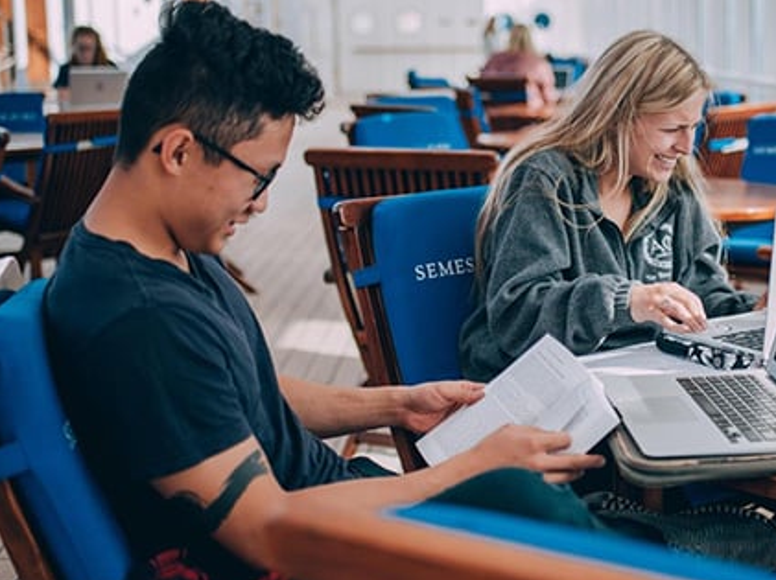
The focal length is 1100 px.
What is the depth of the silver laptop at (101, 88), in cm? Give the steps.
Opposite edges: (66, 89), (125, 89)
Real span ≈ 37.4 cm
Apparent span = 125 − 66 = 59 px
Distance = focal length × real span ÷ apparent span = 1100 × 37.4 ÷ 59 = 697.3 cm
